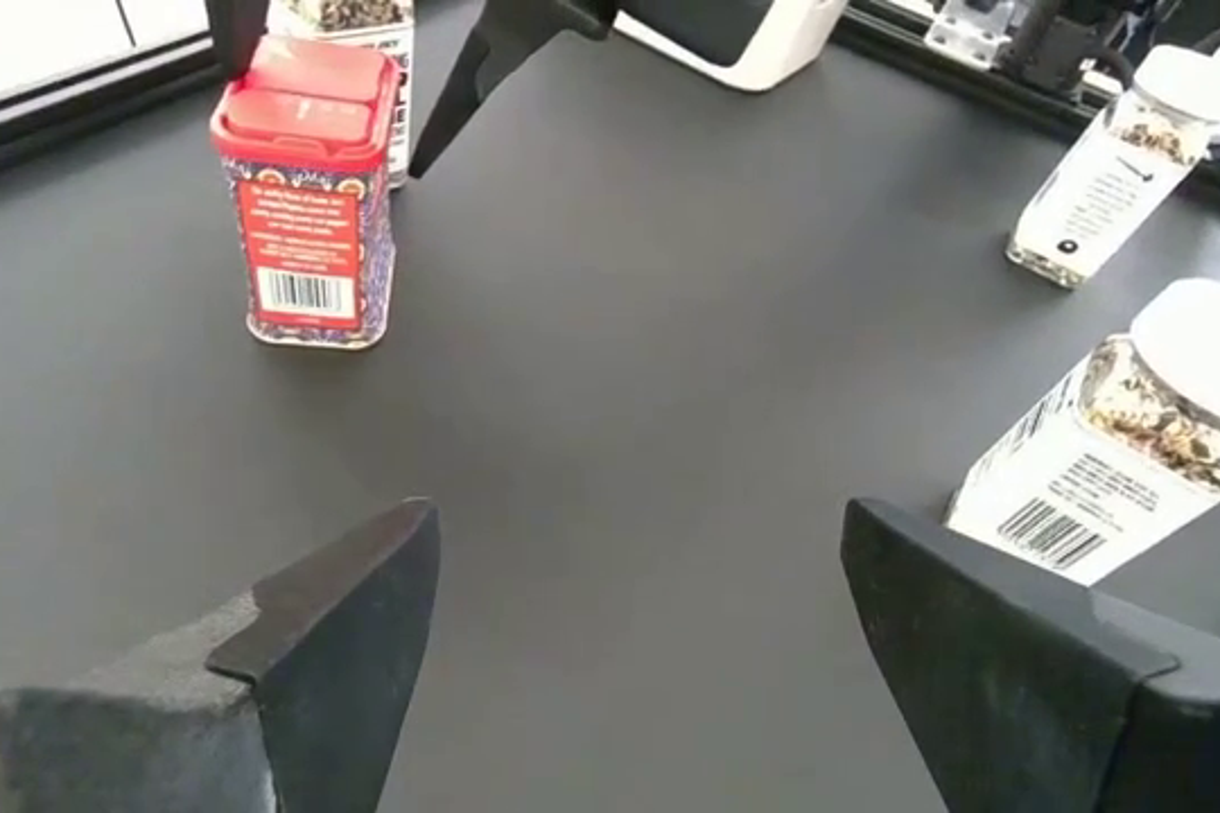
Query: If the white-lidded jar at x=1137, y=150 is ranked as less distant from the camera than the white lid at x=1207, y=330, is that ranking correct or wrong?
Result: wrong
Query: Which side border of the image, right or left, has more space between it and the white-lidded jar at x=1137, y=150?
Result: left
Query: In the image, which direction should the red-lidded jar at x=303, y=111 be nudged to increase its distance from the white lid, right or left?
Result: left
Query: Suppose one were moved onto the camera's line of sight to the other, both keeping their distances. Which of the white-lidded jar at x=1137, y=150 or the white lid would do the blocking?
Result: the white lid
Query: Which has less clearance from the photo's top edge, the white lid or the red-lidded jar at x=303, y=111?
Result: the red-lidded jar
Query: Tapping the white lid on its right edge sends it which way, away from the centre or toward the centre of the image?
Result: toward the centre
